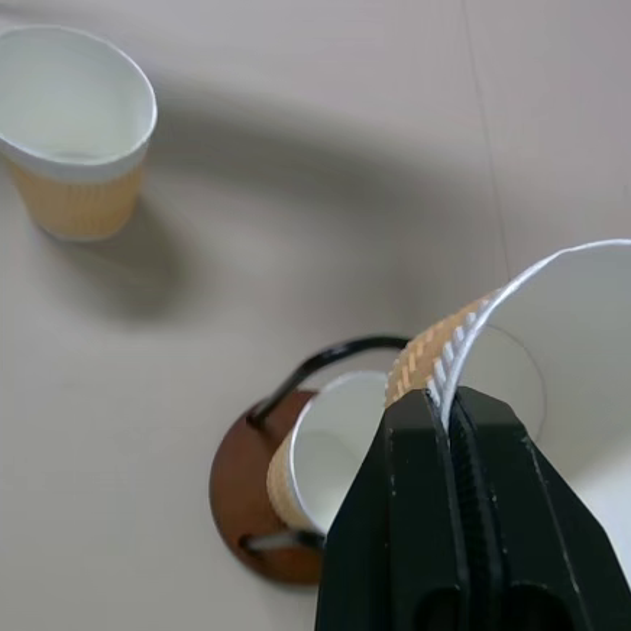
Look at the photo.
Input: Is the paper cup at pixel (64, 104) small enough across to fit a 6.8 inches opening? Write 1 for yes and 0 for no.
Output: 1
